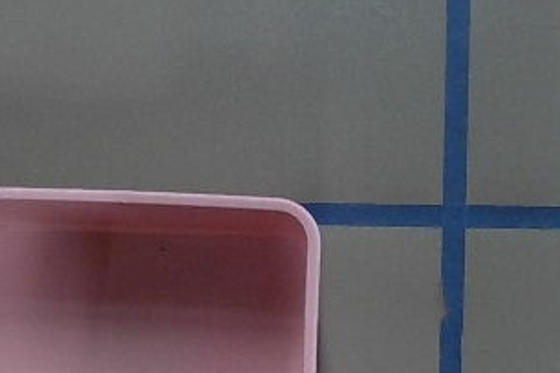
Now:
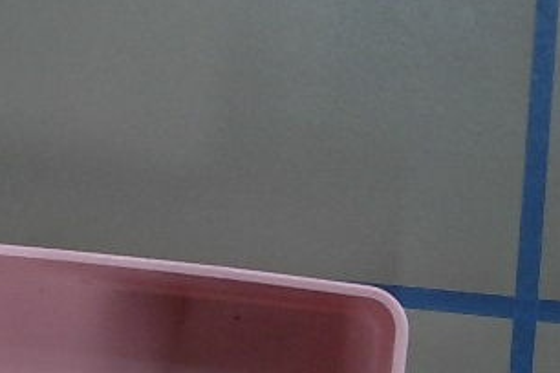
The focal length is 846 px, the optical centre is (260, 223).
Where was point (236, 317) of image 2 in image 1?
[162, 248]
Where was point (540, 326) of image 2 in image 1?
[470, 233]
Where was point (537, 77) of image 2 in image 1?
out of view
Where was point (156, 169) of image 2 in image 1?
[67, 101]
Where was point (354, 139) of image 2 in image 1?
[269, 55]
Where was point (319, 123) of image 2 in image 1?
[232, 41]
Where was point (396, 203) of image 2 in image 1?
[317, 119]
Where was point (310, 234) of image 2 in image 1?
[231, 158]
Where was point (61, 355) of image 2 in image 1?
out of view
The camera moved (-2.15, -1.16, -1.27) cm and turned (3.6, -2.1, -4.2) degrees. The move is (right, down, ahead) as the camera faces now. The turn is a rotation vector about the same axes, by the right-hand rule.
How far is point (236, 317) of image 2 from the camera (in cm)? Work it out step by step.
In image 1: (162, 248)
Lens distortion: small
Corrected for the turn = (162, 248) rotated by (-3.6, 2.1, 4.2) degrees = (189, 295)
Parallax in x = 189 − 236 = -47 px
Pixels from centre = 189 − 260 = -71 px
Depth = (focal length × move right − pixels from centre × move ahead) / parallax = (846 × (-2.15) − (-71) × (-1.27)) / (-47) = (-1818.9 − 90.17) / (-47) = -1909.07 / (-47) = 40.6 cm
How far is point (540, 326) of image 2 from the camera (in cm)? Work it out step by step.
In image 1: (470, 233)
Lens distortion: small
Corrected for the turn = (470, 233) rotated by (-3.6, 2.1, 4.2) degrees = (501, 303)
Parallax in x = 501 − 540 = -39 px
Pixels from centre = 501 − 260 = 241 px
Depth = (focal length × move right − pixels from centre × move ahead) / parallax = (846 × (-2.15) − 241 × (-1.27)) / (-39) = (-1818.9 − (-306.07)) / (-39) = -1512.83 / (-39) = 38.8 cm
